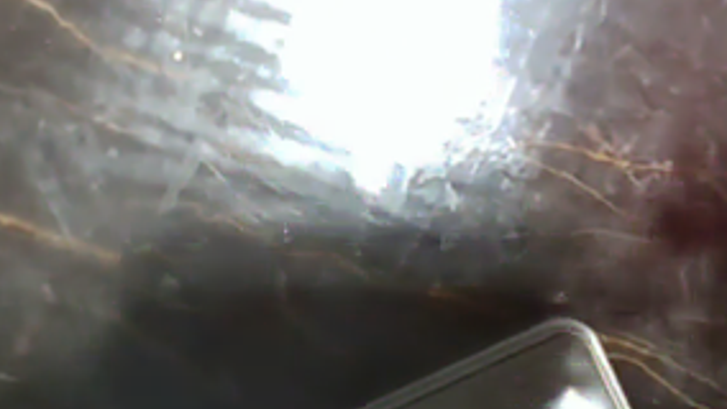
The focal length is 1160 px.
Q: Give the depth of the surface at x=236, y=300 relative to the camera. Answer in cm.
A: 24.4 centimeters.
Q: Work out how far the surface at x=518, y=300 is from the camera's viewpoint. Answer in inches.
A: 9.7 inches.
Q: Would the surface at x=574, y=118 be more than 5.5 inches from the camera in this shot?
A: Yep.
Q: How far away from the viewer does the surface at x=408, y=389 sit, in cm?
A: 24.1 centimeters.
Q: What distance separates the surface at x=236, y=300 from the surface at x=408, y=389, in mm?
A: 41 millimeters.
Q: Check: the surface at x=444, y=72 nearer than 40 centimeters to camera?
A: Yep.
